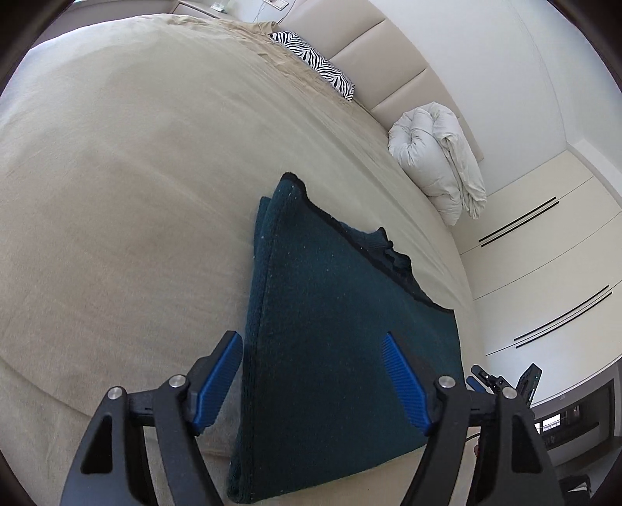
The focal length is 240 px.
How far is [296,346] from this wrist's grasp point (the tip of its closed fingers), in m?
0.04

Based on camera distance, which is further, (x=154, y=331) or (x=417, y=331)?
(x=417, y=331)

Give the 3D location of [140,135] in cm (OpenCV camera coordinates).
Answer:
(-13.6, -10.7, 13.1)

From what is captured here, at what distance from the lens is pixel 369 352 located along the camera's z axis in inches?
8.37

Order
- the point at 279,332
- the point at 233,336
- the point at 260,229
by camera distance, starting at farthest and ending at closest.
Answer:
the point at 260,229 → the point at 279,332 → the point at 233,336

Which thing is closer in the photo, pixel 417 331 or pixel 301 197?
pixel 301 197

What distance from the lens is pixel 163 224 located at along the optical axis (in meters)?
0.13

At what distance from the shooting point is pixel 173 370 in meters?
0.10

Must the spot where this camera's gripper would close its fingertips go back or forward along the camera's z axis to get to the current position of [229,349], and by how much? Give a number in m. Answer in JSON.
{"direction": "back", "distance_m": 0.038}

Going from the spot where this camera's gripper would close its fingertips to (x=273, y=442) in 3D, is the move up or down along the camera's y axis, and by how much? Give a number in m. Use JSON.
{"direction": "down", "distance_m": 0.070}

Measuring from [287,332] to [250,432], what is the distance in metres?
0.07

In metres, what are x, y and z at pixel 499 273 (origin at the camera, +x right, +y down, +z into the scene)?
(1.608, 0.039, 1.567)

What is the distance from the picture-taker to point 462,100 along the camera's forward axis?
1.23 metres

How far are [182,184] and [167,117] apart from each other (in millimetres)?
87

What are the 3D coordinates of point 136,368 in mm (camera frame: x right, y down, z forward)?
(-86, 49, 87)

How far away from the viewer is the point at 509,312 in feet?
4.50

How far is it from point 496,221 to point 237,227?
2459mm

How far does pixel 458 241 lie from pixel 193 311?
97.99 inches

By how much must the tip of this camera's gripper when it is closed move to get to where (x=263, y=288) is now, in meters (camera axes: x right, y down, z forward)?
(-0.032, -0.022, 0.030)

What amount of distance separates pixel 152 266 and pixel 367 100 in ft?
5.62

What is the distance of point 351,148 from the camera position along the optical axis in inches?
20.95

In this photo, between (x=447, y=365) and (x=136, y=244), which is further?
(x=447, y=365)

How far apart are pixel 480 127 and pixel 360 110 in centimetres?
120.3

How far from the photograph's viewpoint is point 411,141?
1105mm

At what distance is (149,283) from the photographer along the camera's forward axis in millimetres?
110

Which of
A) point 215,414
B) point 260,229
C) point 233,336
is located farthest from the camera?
point 260,229

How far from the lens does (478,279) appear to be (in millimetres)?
1727
